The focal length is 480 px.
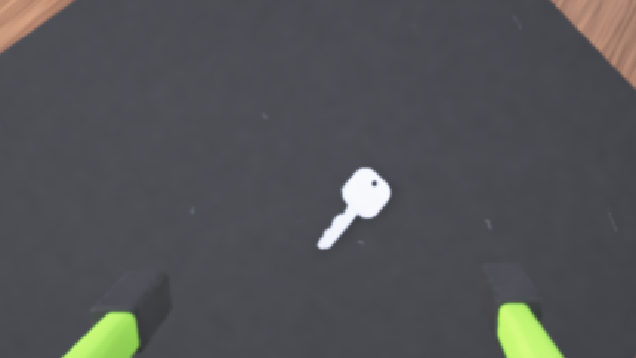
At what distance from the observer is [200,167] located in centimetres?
24.5

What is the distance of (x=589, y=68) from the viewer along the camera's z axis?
308 millimetres

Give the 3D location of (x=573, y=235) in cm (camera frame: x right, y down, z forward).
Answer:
(16.1, 3.6, 28.7)

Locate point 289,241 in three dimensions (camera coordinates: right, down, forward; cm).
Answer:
(-1.4, 3.2, 24.9)

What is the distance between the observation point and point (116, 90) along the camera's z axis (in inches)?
9.50

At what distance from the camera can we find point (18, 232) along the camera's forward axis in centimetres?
22.6

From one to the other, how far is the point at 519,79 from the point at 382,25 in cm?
9.8

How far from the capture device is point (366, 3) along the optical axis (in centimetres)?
27.7

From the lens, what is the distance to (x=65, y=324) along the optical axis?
0.23 meters

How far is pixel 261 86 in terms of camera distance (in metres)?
0.26

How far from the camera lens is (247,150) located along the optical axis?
25.1cm

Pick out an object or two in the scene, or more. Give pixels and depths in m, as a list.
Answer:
- key (357,203): 0.256 m
